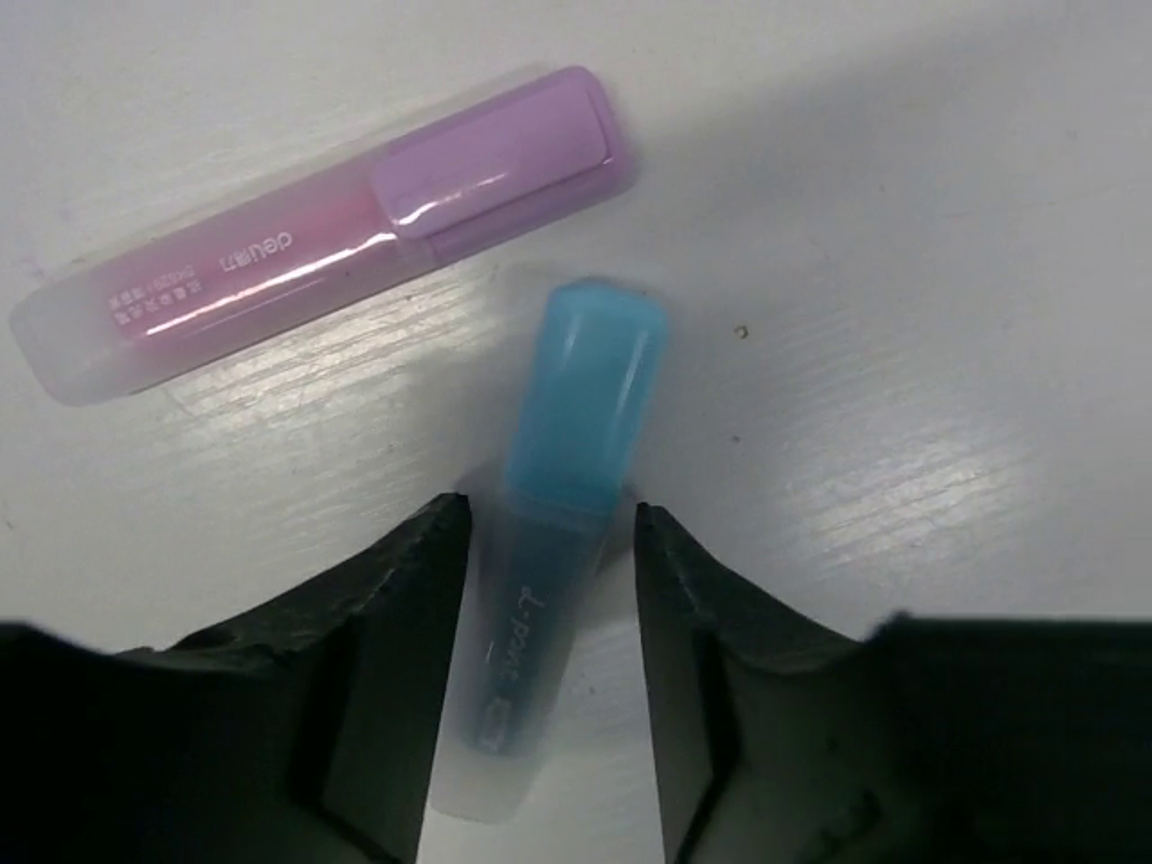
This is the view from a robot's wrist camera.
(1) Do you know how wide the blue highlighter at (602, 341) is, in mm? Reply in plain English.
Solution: A gripper closing on the blue highlighter at (602, 341) needs an opening of about 22 millimetres.
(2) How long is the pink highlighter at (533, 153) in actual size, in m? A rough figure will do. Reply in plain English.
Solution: Judging from the image, the pink highlighter at (533, 153) is about 0.12 metres long.
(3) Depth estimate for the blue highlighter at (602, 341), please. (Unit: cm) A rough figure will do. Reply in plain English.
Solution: The distance from the camera to the blue highlighter at (602, 341) is 13 centimetres.
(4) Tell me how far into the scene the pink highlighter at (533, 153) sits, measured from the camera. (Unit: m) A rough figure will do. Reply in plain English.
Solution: Measured from the camera, the pink highlighter at (533, 153) is 0.13 metres away.
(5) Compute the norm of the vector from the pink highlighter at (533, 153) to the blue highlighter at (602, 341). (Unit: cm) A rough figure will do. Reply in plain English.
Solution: Straight-line distance, the pink highlighter at (533, 153) to the blue highlighter at (602, 341): 4 centimetres.
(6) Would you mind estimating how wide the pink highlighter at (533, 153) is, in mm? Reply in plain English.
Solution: Measured across, the pink highlighter at (533, 153) comes to 24 millimetres.
